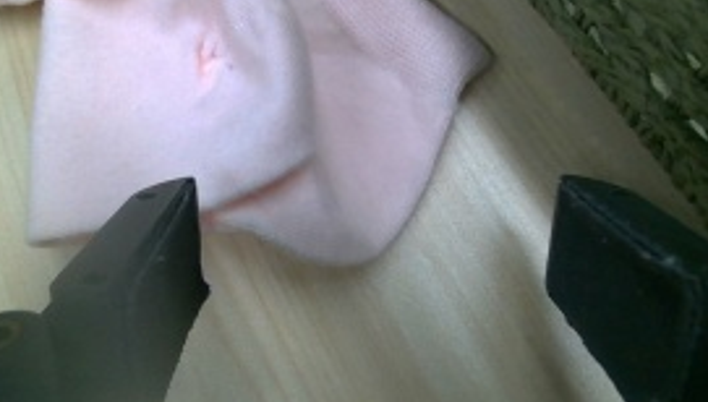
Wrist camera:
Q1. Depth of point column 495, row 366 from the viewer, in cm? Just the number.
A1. 11.9

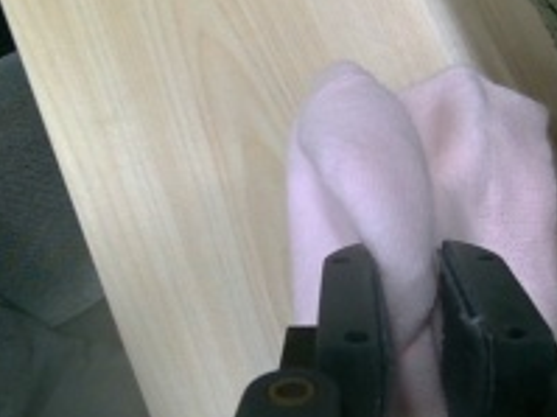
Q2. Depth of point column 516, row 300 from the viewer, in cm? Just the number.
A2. 7.9

